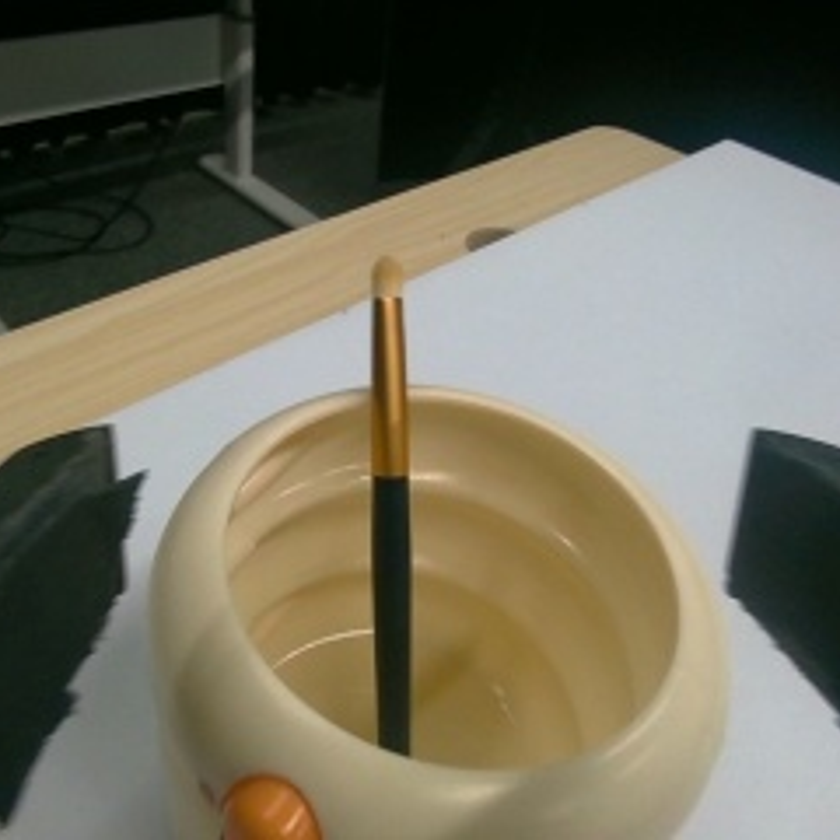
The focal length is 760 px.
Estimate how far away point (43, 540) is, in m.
0.074
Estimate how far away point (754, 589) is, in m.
0.095
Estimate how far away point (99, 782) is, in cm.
19.3
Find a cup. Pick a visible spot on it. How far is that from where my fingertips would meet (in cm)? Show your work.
Where the fingertips would meet: at (425, 470), depth ≈ 11.4 cm
Cup: at (568, 635), depth ≈ 18.0 cm
Forward = object depth - fingertip depth = 18.0 - 11.4 = 6.6 cm
Right of the fingertips ≈ 4.0 cm
Down from the fingertips ≈ 4.4 cm
Straight-line distance = sqrt(forward^2 + right^2 + down^2) = sqrt(6.6^2 + 4.0^2 + 4.4^2) = 8.9 cm
